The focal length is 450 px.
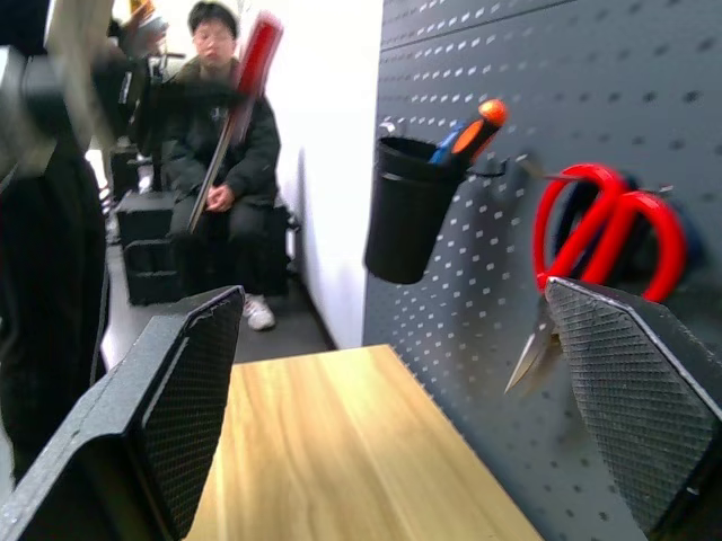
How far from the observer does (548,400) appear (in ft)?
1.136

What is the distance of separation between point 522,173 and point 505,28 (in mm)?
120

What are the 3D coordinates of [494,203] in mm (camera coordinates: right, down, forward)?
(121, -56, 390)

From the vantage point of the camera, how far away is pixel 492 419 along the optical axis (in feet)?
1.387

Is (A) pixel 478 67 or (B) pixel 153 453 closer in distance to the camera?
(B) pixel 153 453

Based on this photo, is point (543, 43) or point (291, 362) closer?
point (543, 43)

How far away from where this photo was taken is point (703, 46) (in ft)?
0.725

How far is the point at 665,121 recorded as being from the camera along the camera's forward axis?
0.241 m

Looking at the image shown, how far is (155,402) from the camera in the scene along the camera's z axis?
6.2cm

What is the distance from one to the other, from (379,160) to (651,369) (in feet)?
1.024

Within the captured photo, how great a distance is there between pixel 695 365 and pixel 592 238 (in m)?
0.196

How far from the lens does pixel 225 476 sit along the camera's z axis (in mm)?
399

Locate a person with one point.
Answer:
(216, 114)

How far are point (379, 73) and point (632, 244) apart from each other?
493 mm

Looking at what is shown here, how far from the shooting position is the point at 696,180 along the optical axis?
228 millimetres

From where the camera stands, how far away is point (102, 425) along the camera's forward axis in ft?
0.187

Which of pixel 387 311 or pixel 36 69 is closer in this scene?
pixel 36 69

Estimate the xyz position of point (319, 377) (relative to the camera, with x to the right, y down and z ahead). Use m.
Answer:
(-0.046, 0.137, 0.558)
